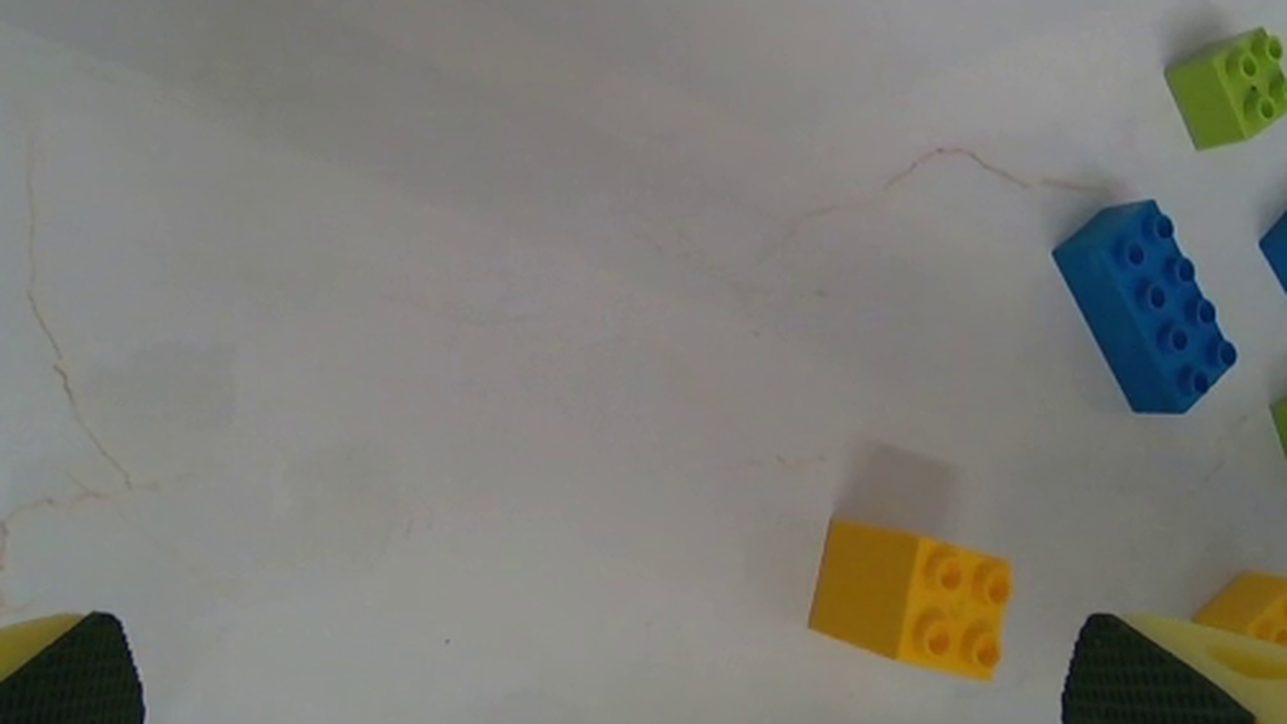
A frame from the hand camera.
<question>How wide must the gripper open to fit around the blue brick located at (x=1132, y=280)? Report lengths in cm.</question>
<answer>About 3.5 centimetres.</answer>
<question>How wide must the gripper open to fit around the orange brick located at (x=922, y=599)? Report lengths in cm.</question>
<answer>About 3.0 centimetres.</answer>
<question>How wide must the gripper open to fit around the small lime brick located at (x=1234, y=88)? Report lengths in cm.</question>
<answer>About 3.6 centimetres.</answer>
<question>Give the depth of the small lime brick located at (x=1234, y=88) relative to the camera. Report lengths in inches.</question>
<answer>About 13.5 inches.</answer>
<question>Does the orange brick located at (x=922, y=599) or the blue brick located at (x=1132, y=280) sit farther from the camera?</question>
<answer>The blue brick.</answer>
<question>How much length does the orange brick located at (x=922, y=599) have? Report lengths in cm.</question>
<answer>About 4.8 centimetres.</answer>
